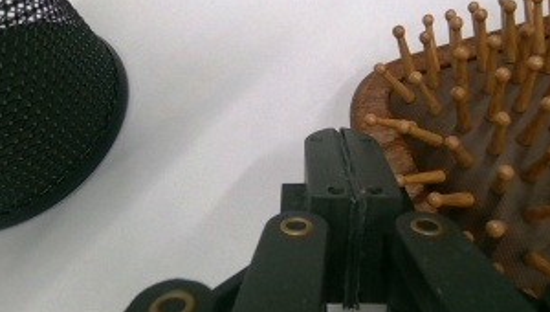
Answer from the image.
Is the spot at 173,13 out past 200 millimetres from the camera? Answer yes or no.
No.

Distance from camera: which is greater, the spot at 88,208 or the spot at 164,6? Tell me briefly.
It's the spot at 164,6.

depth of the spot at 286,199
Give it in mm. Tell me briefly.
Looks like 79 millimetres.

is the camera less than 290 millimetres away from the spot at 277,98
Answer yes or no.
Yes.

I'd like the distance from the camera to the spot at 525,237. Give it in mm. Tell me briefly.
Somewhere near 80 millimetres.

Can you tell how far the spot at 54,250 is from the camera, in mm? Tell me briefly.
123 millimetres from the camera.

